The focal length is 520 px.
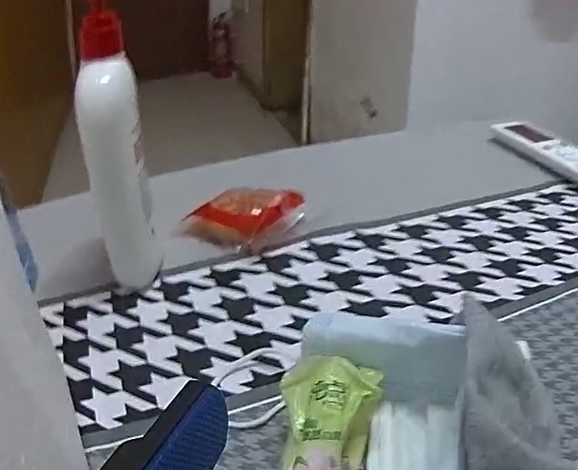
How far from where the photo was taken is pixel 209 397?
10.8 cm

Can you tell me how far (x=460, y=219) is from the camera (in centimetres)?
39.2

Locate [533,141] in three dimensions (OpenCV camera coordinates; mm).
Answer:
(246, -98, 480)

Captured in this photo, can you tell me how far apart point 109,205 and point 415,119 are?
4.058 ft

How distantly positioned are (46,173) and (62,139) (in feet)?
1.68

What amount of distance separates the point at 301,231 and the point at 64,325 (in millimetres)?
186

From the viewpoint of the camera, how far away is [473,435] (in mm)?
163

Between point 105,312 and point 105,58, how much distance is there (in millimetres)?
156

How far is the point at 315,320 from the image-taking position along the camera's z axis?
0.816 feet

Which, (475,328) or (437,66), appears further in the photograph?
(437,66)

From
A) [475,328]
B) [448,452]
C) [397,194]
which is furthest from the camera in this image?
[397,194]

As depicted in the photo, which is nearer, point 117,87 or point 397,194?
point 117,87

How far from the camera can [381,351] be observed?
0.23 metres

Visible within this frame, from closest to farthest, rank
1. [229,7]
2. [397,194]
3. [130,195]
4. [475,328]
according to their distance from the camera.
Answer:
[475,328]
[130,195]
[397,194]
[229,7]

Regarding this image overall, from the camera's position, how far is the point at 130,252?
1.067 feet

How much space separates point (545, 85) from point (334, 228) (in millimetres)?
1417

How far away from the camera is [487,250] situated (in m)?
0.35

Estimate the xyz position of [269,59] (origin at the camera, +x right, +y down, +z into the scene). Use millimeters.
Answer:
(-143, -954, 2741)

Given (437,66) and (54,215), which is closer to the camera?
(54,215)

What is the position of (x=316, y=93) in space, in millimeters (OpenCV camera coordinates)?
(97, -585, 2100)

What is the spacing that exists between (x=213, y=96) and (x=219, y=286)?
304.6 centimetres

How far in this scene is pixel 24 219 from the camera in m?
0.43

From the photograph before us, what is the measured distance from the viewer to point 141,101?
10.558 feet
